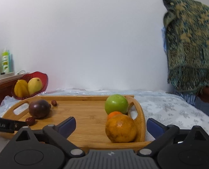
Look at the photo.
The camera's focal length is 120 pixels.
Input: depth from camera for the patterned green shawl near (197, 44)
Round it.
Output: 0.53 metres.
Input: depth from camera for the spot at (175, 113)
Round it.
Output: 0.30 metres.
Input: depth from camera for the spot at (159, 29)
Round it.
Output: 0.63 metres.
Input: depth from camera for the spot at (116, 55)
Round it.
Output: 0.69 metres.
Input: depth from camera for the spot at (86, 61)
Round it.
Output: 0.71 metres.
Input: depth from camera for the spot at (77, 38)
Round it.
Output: 0.68 metres.
